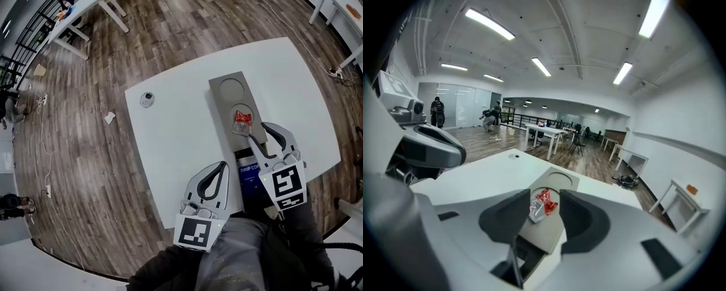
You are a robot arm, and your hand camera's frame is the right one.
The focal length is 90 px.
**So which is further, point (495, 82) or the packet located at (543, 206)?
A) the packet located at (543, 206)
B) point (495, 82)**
B

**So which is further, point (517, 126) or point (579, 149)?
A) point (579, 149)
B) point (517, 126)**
B

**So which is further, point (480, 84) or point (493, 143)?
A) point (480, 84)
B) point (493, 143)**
A

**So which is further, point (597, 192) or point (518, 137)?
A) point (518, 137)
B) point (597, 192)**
A

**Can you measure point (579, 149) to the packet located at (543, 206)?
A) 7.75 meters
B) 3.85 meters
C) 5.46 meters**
B

